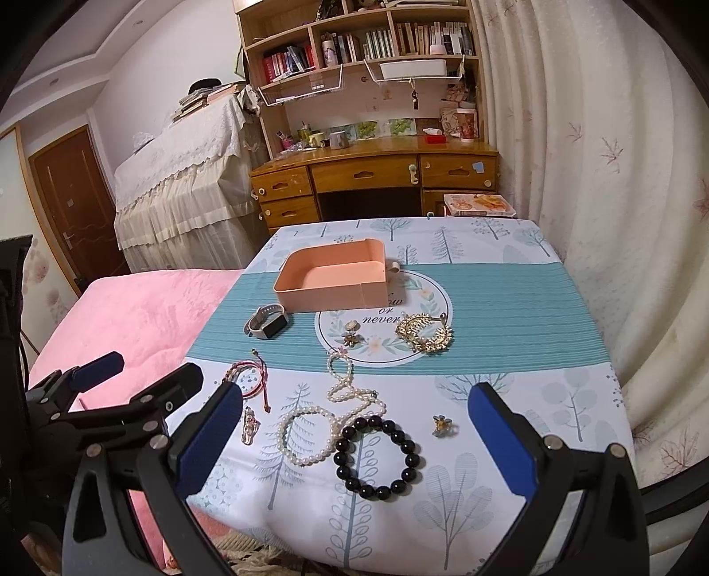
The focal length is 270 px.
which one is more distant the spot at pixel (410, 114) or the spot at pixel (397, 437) The spot at pixel (410, 114).
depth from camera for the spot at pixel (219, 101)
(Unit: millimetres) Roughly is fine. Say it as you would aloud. One thousand forty-eight millimetres.
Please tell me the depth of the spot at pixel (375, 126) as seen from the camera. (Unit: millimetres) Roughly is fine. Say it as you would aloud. One thousand three hundred seventy-three millimetres.
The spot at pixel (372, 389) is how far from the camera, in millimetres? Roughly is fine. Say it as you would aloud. Three hundred seven millimetres.
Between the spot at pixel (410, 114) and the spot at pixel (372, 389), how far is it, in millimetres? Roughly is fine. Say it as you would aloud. One thousand five hundred seventy-five millimetres.
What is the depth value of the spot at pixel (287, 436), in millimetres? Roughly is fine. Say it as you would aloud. Two hundred seventy-seven millimetres.
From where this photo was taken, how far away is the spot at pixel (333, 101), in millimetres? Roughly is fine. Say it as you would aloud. One thousand two hundred ninety-six millimetres.
